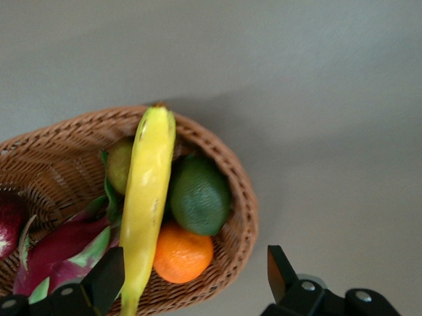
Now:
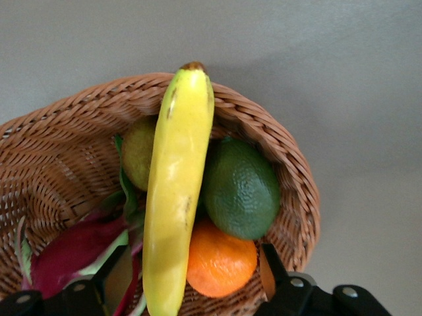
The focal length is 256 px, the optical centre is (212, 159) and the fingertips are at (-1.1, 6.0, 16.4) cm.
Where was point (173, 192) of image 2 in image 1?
[144, 195]
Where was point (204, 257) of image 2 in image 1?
[168, 248]
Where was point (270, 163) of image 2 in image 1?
[221, 175]
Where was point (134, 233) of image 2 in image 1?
[115, 230]
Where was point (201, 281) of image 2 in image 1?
[165, 268]
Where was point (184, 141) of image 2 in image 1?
[152, 157]
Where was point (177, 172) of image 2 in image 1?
[147, 180]
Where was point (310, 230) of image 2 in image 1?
[251, 229]
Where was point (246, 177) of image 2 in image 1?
[201, 185]
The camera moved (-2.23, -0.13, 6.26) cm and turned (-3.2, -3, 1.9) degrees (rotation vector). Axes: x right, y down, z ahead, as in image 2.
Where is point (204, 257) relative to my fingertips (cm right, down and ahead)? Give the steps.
Match in image 1: (168, 248)
Lens distortion: small
Corrected for the turn = (168, 248) rotated by (3.2, 3, -1.9) degrees = (185, 233)
Parallax in y = 233 − 257 = -24 px
Pixels from centre = 233 − 159 = 74 px
Depth = (focal length × move down − pixels from centre × move ahead) ÷ parallax = (256 × (-0.13) − 74 × 6.26) ÷ (-24) = (-33.28 − 463.24) ÷ (-24) = -496.52 ÷ (-24) = 20.7 cm
Right of the camera = (x − centre x) × depth ÷ focal length = (204 − 212) × 20.7 ÷ 256 = -0.6 cm
Down from the camera = (y − centre y) × depth ÷ focal length = (257 − 159) × 20.7 ÷ 256 = 7.9 cm
Offset = (right, down, depth) − fingertips = (-0.6, 7.9, 20.7) − (-1.1, 6.0, 16.4) = (0.5, 1.9, 4.3) cm
Between the fingers? no
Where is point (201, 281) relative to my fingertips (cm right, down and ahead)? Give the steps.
Match in image 1: (165, 268)
Lens distortion: small
Corrected for the turn = (165, 268) rotated by (3.2, 3, -1.9) degrees = (183, 252)
Parallax in y = 252 − 281 = -29 px
Pixels from centre = 252 − 159 = 93 px
Depth = (focal length × move down − pixels from centre × move ahead) ÷ parallax = (256 × (-0.13) − 93 × 6.26) ÷ (-29) = (-33.28 − 582.18) ÷ (-29) = -615.46 ÷ (-29) = 21.2 cm
Right of the camera = (x − centre x) × depth ÷ focal length = (201 − 212) × 21.2 ÷ 256 = -0.9 cm
Down from the camera = (y − centre y) × depth ÷ focal length = (281 − 159) × 21.2 ÷ 256 = 10.1 cm
Offset = (right, down, depth) − fingertips = (-0.9, 10.1, 21.2) − (-1.1, 6.0, 16.4) = (0.2, 4.1, 4.8) cm
Between the fingers? no
